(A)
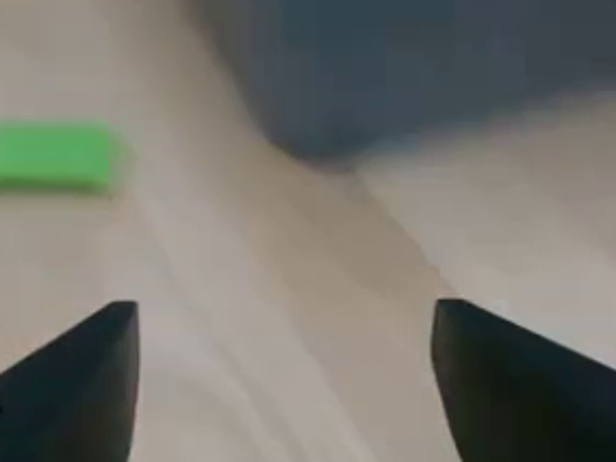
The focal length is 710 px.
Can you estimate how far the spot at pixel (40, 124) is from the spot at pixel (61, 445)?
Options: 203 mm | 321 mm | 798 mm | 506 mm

203 mm

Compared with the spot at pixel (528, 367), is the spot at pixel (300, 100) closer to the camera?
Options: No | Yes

No

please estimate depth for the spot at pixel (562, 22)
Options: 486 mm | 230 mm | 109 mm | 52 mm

230 mm

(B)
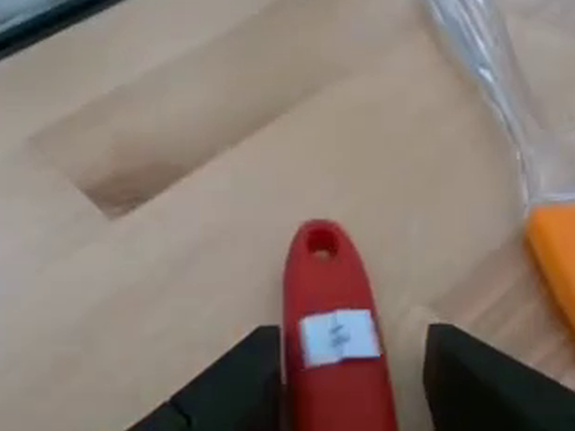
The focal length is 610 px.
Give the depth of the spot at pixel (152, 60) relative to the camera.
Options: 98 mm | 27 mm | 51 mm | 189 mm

189 mm

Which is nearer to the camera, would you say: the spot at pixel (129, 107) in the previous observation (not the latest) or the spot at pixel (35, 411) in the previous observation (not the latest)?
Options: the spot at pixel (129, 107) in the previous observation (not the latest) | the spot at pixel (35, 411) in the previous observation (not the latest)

the spot at pixel (35, 411) in the previous observation (not the latest)

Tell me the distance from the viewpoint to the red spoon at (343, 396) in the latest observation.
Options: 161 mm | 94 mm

94 mm

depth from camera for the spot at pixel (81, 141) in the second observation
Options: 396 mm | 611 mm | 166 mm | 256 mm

166 mm

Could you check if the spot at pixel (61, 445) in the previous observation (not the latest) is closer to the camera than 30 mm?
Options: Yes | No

No

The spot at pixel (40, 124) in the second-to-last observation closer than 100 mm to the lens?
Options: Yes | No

No

